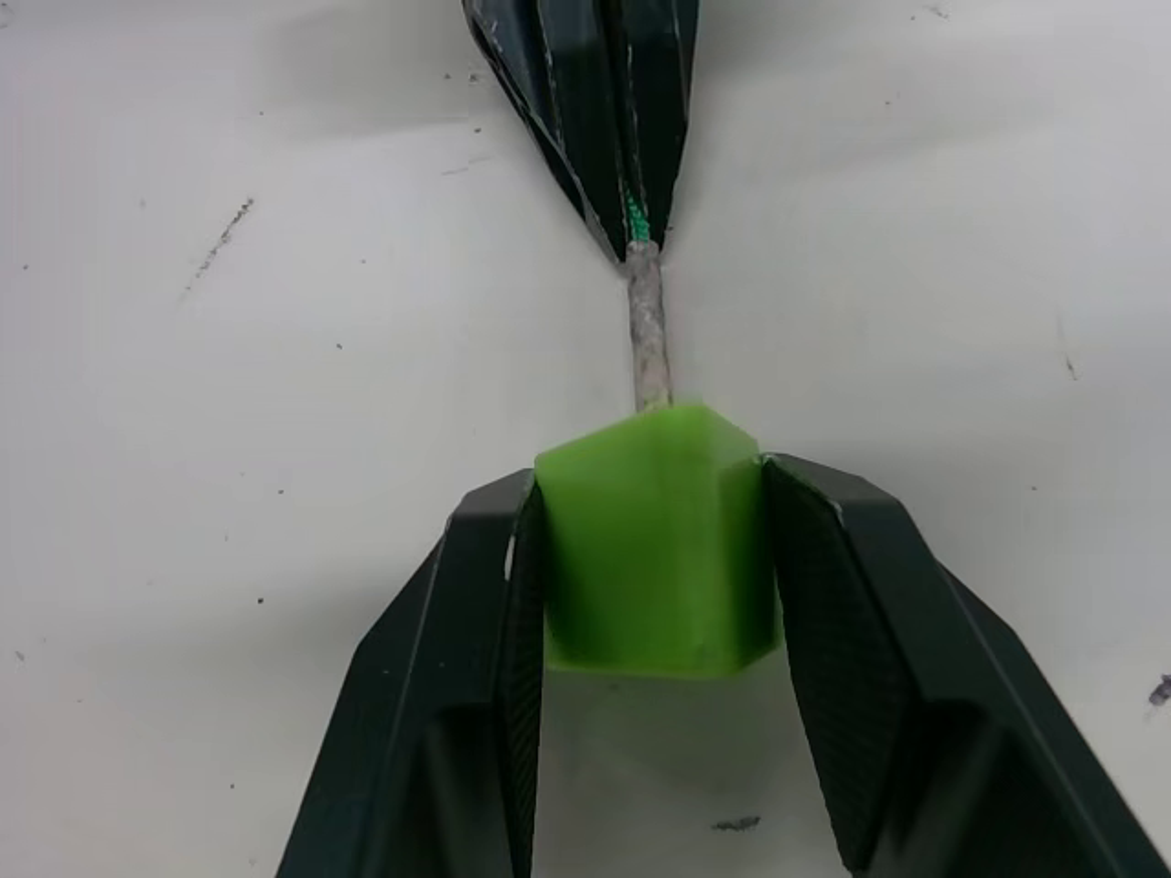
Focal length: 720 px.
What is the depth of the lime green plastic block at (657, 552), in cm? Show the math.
Actual size: about 2.9 cm
Endpoints: (648, 412), (666, 677)
Size in the image = sqrt((666 - 648)^2 + (677 - 412)^2) = 266 px
Depth = focal length * actual size / size in the image = 720 * 2.9 / 266 = 7.8 cm
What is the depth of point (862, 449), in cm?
10.2
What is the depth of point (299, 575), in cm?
9.9
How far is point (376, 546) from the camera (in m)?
0.100
